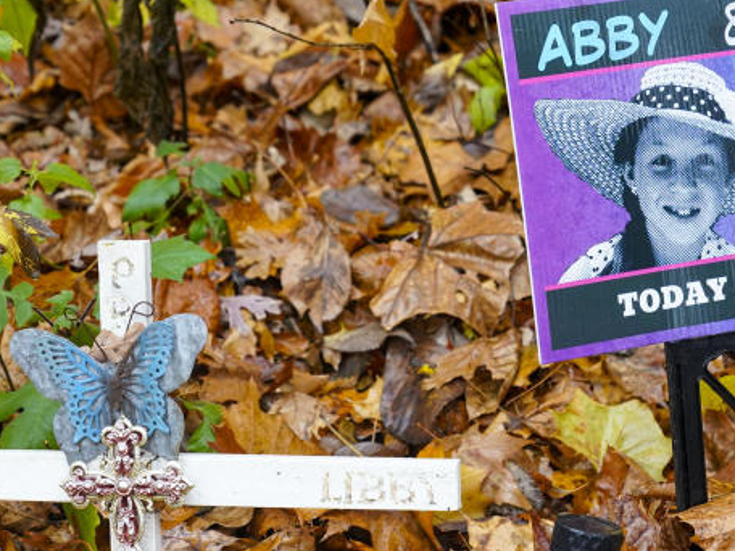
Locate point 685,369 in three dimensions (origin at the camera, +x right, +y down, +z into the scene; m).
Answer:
(0.60, 0.18, 2.32)

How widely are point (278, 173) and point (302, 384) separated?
39.8 inches

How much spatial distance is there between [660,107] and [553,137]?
22 centimetres

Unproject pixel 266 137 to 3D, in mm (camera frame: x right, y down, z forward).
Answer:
(-319, -438, 3971)

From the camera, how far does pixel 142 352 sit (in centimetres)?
210

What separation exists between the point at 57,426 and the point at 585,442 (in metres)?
1.22

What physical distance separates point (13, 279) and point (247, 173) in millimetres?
939

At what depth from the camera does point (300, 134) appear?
4073 mm

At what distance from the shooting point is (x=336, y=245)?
11.0 feet

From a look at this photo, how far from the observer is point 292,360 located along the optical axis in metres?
3.24

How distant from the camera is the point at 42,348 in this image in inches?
82.9

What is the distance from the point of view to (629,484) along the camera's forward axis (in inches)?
103

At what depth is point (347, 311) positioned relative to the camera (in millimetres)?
3344

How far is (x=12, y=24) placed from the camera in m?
3.77

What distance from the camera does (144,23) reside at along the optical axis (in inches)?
152

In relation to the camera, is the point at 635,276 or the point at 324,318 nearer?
the point at 635,276

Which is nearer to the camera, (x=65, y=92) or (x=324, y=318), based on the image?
(x=324, y=318)

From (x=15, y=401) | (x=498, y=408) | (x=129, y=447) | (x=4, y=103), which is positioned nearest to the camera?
(x=129, y=447)

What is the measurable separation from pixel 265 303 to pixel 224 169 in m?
0.45

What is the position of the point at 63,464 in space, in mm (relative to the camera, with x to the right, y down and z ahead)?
(-533, 333, 2194)

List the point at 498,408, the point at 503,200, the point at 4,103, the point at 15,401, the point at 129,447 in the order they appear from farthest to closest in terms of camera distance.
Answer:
the point at 4,103 > the point at 503,200 > the point at 498,408 > the point at 15,401 > the point at 129,447

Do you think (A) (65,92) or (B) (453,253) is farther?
(A) (65,92)

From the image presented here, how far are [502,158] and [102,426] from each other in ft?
6.38
